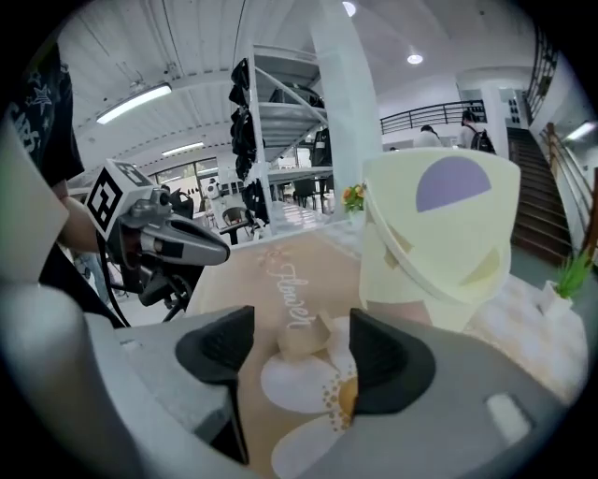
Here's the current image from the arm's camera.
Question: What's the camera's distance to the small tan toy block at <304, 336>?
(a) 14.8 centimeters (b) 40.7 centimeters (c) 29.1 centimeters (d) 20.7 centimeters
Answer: a

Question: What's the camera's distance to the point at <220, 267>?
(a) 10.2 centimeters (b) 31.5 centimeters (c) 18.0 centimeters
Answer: b

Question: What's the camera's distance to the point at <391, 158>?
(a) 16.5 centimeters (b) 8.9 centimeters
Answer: b

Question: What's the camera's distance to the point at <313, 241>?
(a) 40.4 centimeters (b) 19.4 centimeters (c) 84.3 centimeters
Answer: a

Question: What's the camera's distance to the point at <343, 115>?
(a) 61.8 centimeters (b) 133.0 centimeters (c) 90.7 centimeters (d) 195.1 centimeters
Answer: a

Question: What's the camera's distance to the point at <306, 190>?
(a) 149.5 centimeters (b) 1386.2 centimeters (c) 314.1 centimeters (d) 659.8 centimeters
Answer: c

